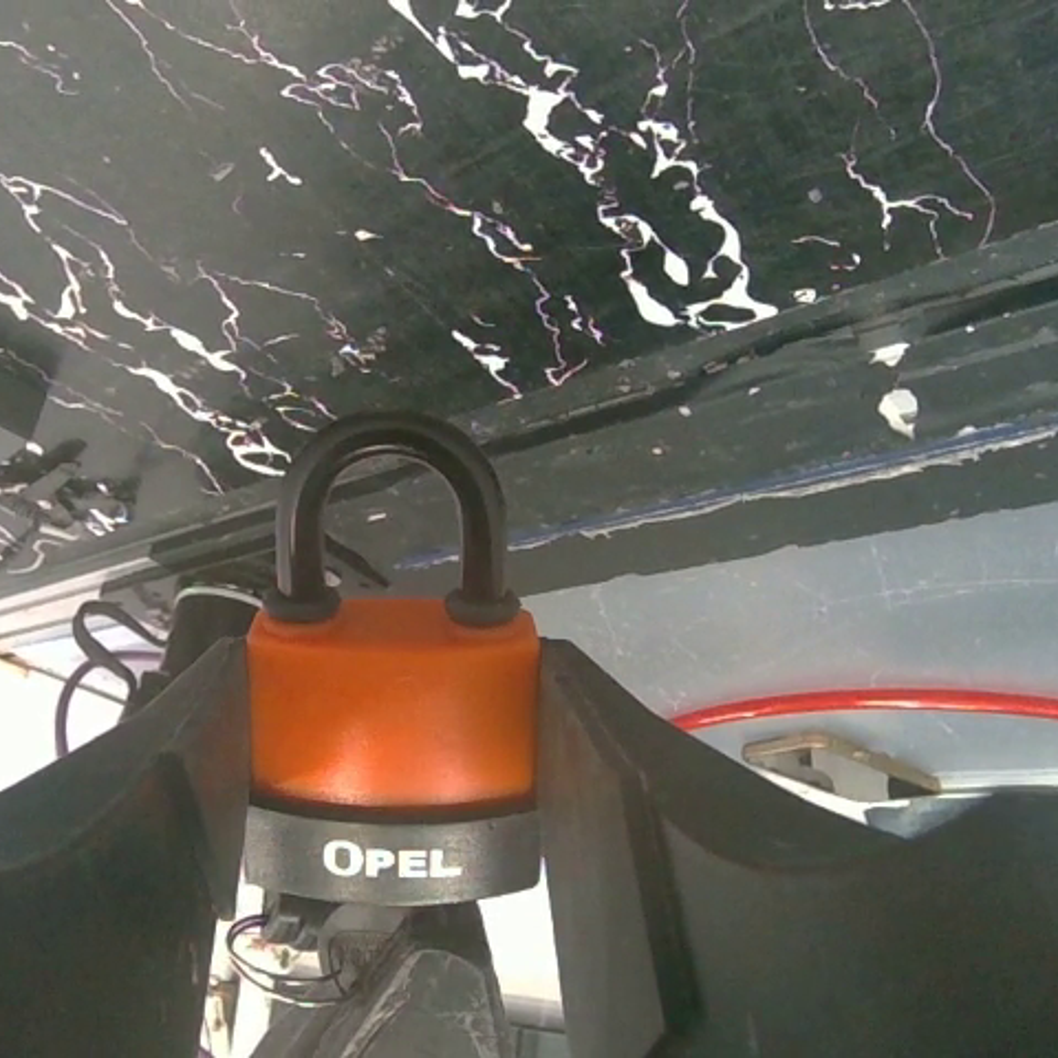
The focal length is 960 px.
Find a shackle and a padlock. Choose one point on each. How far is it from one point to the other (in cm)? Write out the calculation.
Shackle: at (366, 435), depth ≈ 13.4 cm
Padlock: at (393, 682), depth ≈ 13.3 cm
Gap in the image plane ≈ 3.5 cm
Depth gap = 13.4 - 13.3 = 0.1 cm
Straight-line distance = √(gap in the image plane² + depth gap²) = √(3.5² + 0.1²) = 3.5 cm
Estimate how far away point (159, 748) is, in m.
0.098
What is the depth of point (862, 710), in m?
0.619
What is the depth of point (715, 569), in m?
0.475
